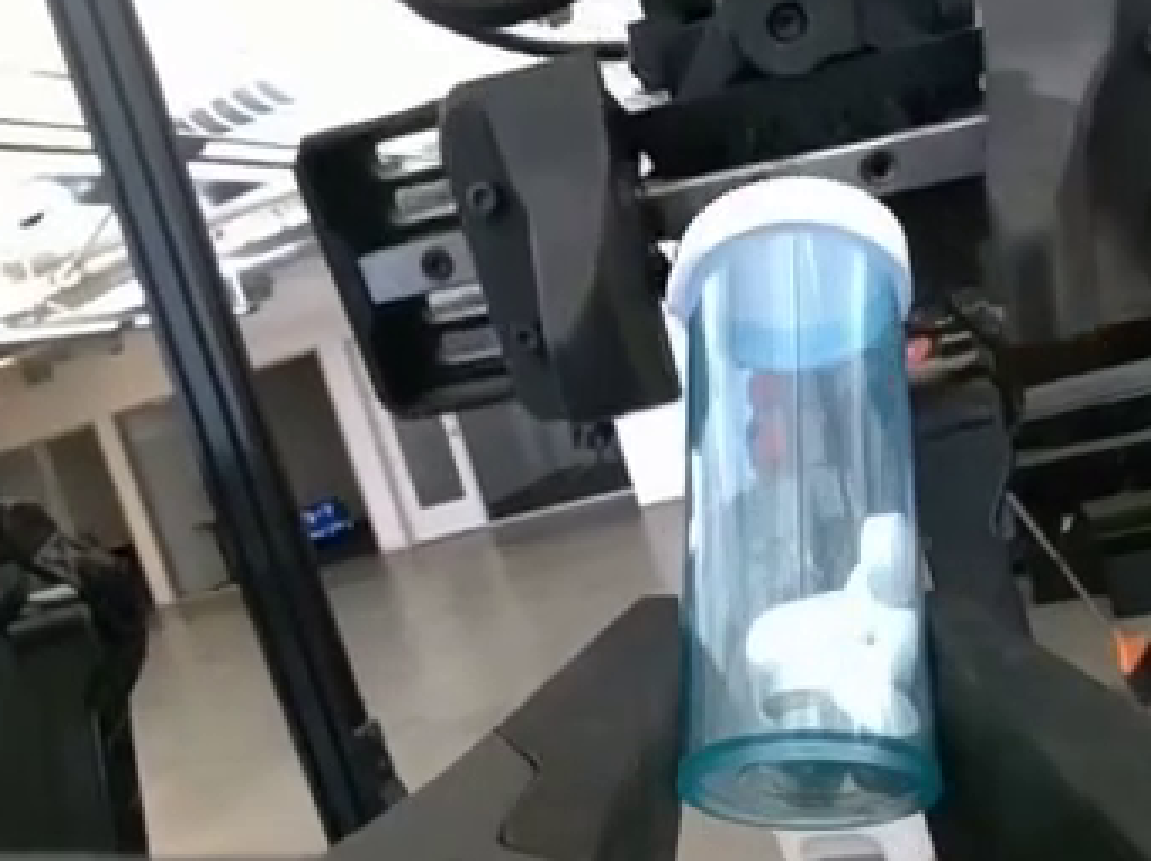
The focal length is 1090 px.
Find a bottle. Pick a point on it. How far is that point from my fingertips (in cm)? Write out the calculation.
Where the fingertips would meet: at (789, 633), depth ≈ 10.9 cm
Bottle: at (808, 700), depth ≈ 8.9 cm
Forward = object depth - fingertip depth = 8.9 - 10.9 = -2.0 cm
Right of the fingertips ≈ 0.0 cm
Down from the fingertips ≈ 0.2 cm
Total distance = sqrt(forward^2 + right^2 + down^2) = sqrt((-2.0)^2 + 0.0^2 + 0.2^2) = 2.0 cm
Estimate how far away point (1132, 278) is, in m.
0.164
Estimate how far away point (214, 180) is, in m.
4.305
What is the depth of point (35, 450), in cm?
434.3
